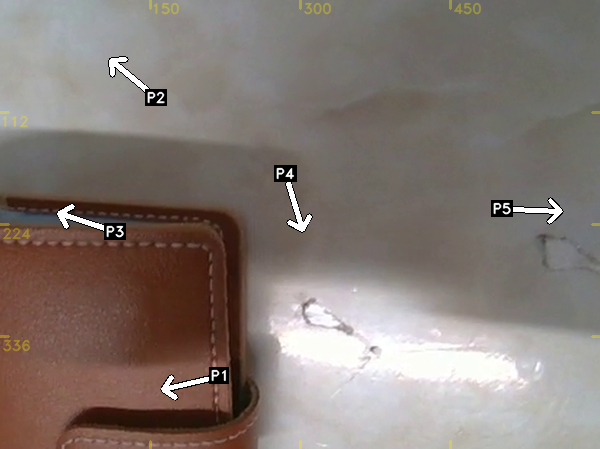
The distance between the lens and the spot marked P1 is 4 inches.
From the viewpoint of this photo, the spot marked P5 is 4 inches away.
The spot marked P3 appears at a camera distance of 5 inches.
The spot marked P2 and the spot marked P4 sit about 2 inches from each other.
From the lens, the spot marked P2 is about 5 inches away.
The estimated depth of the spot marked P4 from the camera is 5 inches.
